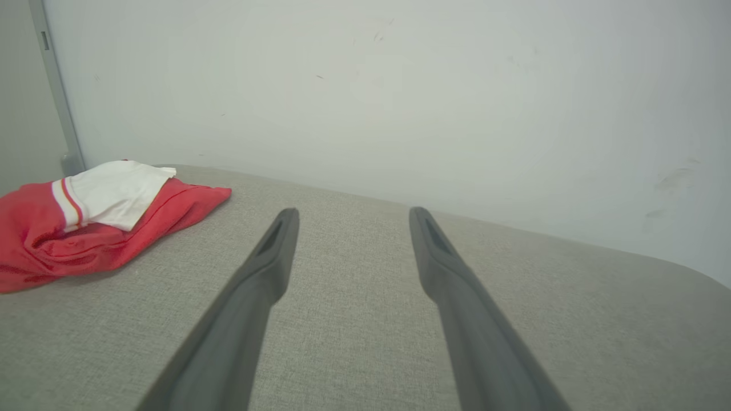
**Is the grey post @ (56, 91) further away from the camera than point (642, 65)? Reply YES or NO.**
YES.

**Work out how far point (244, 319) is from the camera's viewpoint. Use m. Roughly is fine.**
0.06

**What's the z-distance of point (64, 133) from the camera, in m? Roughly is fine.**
0.66

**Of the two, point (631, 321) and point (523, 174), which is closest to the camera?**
point (631, 321)

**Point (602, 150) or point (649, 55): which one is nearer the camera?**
point (649, 55)

